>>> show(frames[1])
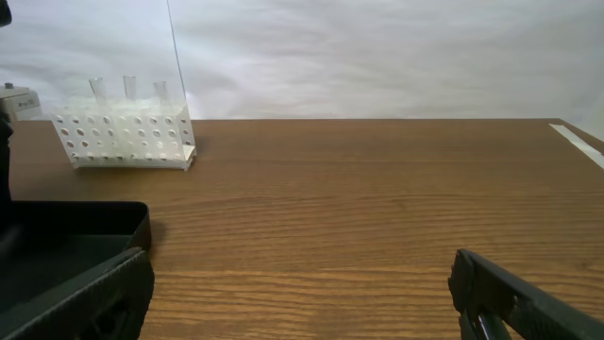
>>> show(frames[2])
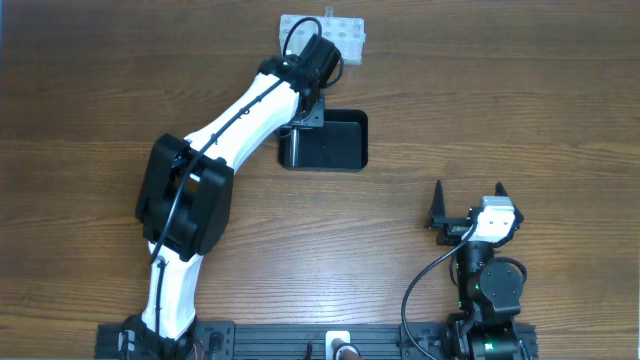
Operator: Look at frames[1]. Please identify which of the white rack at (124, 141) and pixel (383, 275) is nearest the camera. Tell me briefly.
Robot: Pixel (383, 275) is nearer.
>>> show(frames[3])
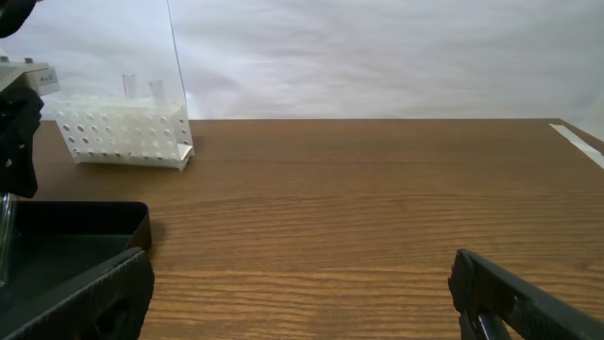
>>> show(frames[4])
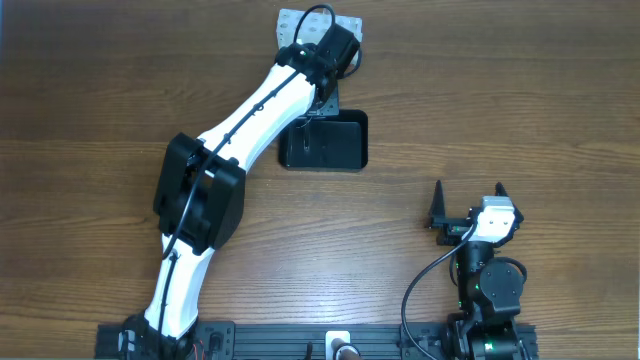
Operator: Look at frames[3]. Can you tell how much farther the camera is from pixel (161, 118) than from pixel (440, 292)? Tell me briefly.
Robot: Around 13.7 centimeters, I think.
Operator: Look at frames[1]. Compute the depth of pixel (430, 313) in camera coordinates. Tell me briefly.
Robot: It's 27.0 centimeters away.
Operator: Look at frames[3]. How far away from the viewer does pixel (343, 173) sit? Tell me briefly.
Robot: That's 46.2 centimeters.
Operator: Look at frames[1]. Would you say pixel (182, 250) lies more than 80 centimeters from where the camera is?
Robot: No.
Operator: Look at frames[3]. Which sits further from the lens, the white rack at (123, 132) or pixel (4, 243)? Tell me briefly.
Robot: Probably the white rack at (123, 132).
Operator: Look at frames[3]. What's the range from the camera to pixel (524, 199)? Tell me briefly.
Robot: The depth is 41.1 centimeters.
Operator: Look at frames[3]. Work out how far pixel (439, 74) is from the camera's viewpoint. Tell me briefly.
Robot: 58.7 centimeters.
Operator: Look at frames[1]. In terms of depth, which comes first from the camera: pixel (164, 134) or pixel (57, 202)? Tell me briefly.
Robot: Pixel (57, 202) is the nearer one.
